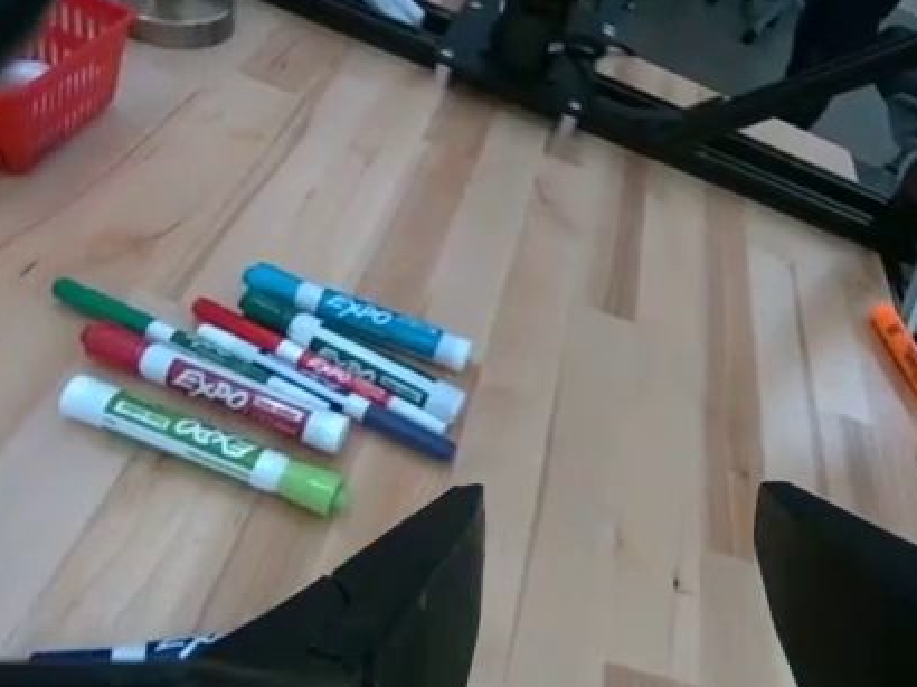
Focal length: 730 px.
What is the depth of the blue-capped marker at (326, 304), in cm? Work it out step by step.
Physical size ≈ 12.1 cm
Edge pixels: (243, 274), (468, 357)
Apparent size = √((468 - 243)² + (357 - 274)²) = 240 px
Depth = focal length · physical size / apparent size = 730 · 12.1 / 240 = 36.8 cm
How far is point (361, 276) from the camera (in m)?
0.414
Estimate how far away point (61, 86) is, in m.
0.366
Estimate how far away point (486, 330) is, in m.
0.423
